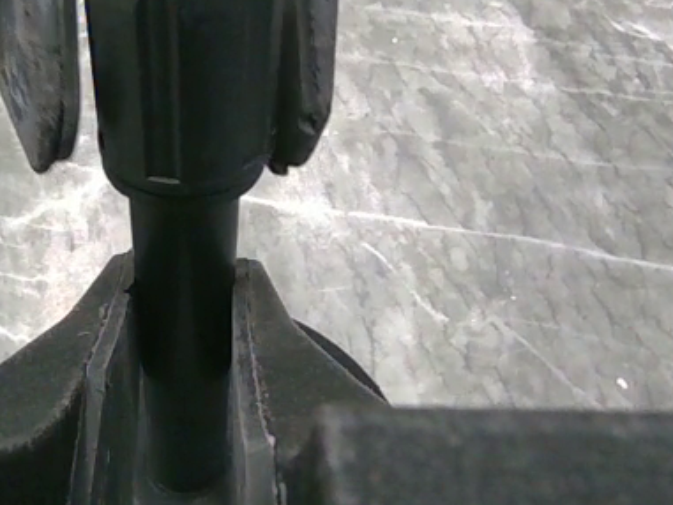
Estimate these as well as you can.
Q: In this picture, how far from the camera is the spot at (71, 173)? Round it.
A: The depth is 13 in.
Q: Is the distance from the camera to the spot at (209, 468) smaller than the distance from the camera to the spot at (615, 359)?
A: Yes.
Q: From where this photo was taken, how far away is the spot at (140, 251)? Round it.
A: Around 4 in.
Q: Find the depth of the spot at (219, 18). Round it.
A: About 3 in from the camera.
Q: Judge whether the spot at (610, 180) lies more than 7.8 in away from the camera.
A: Yes.
